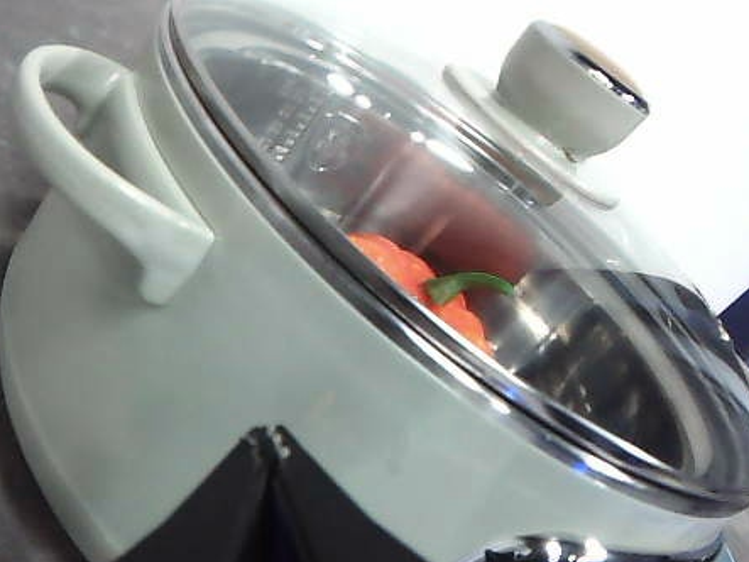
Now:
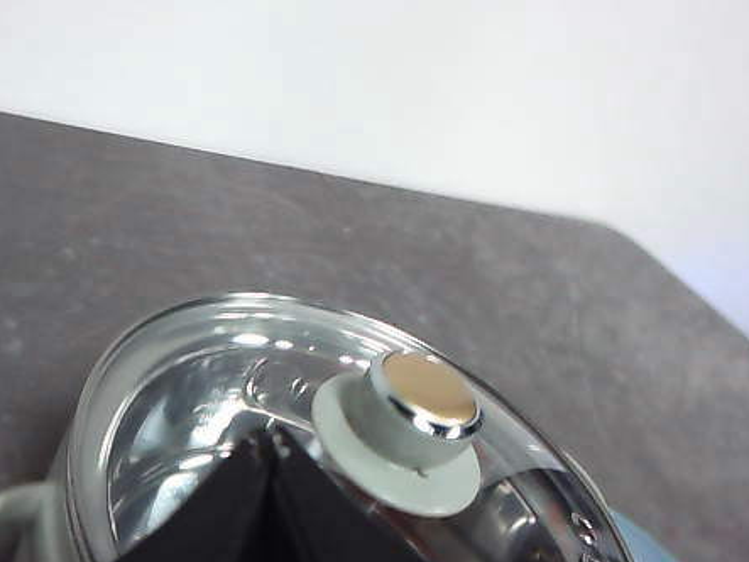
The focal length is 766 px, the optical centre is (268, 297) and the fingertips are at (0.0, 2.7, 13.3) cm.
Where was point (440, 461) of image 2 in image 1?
[599, 143]
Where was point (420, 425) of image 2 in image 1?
[597, 75]
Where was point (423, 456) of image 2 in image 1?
[589, 120]
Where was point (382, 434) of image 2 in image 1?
[544, 85]
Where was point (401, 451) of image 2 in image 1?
[564, 108]
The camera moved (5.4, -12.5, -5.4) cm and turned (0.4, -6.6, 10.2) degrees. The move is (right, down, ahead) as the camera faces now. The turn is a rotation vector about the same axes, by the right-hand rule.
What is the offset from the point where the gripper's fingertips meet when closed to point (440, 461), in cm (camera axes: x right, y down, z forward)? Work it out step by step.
Match in image 1: (599, 143)
Lens distortion: small
With the camera's turn undone = (599, 143) rotated by (-0.4, 6.6, -10.2) degrees = (674, 73)
Shift in y = 73 - 461 = -388 px
Pixels from centre = 73 - 297 = -224 px
Depth = (focal length * move down - pixels from centre * move ahead) / shift = (766 * (-12.5) - (-224) * (-5.4)) / (-388) = (-9575 - 1209.6) / (-388) = -10784.6 / (-388) = 27.8 cm
Right of the camera = (x - centre x) * depth / focal length = (440 - 268) * 27.8 / 766 = 6.2 cm
Down from the camera = (y - centre y) * depth / focal length = (461 - 297) * 27.8 / 766 = 6.0 cm
From the fingertips = (right, down, depth) - fingertips = (6.2, 6.0, 27.8) - (0.0, 2.7, 13.3) = (6.2, 3.3, 14.5) cm
Between the fingers? no
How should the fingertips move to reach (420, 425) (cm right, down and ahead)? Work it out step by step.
Match in image 1: (597, 75)
Lens distortion: small
With the camera's turn undone = (597, 75) rotated by (-0.4, 6.6, -10.2) degrees = (658, 3)
Shift in y = 3 - 425 = -422 px
Pixels from centre = 3 - 297 = -294 px
Depth = (focal length * move down - pixels from centre * move ahead) / shift = (766 * (-12.5) - (-294) * (-5.4)) / (-422) = (-9575 - 1587.6) / (-422) = -11162.6 / (-422) = 26.5 cm
Right of the camera = (x - centre x) * depth / focal length = (420 - 268) * 26.5 / 766 = 5.3 cm
Down from the camera = (y - centre y) * depth / focal length = (425 - 297) * 26.5 / 766 = 4.4 cm
From the fingertips = (right, down, depth) - fingertips = (5.3, 4.4, 26.5) - (0.0, 2.7, 13.3) = (5.3, 1.7, 13.2) cm
Between the fingers? no
